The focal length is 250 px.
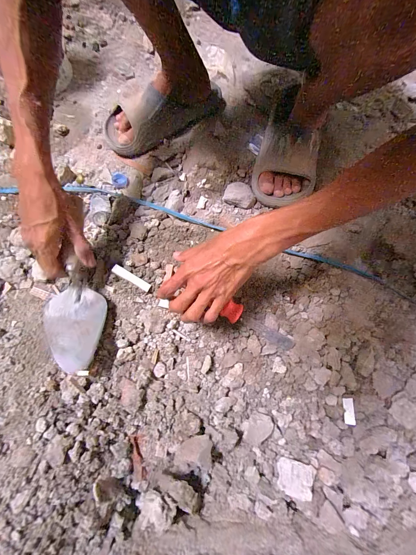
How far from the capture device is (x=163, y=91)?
52.3 centimetres

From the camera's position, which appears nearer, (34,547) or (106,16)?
(34,547)

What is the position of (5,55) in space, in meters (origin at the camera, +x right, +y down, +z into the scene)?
(-0.254, -0.279, 0.310)

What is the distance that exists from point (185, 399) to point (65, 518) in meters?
0.206

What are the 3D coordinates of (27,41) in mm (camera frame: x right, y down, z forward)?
(-230, -301, 315)

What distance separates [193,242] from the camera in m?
0.479

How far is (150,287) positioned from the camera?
44.2cm

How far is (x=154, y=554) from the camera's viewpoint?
0.316m

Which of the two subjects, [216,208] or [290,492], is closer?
[290,492]

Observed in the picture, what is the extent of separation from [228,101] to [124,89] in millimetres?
276

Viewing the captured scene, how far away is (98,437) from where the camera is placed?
0.372m

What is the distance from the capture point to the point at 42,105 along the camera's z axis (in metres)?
0.338

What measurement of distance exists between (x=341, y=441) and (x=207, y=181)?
1.687 feet

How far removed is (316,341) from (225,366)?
0.164 metres

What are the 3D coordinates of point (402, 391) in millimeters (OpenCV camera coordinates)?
(304, 178, 387)

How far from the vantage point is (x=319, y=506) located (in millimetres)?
335

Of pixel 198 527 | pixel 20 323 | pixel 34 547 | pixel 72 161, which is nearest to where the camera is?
pixel 34 547

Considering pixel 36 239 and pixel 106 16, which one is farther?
pixel 106 16

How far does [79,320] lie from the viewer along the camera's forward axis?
391 mm

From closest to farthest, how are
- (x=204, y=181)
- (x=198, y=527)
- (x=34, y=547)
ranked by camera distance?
(x=34, y=547) → (x=198, y=527) → (x=204, y=181)

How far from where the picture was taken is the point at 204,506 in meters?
0.358

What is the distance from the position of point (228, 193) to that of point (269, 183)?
0.082 m

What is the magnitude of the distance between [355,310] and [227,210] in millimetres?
302
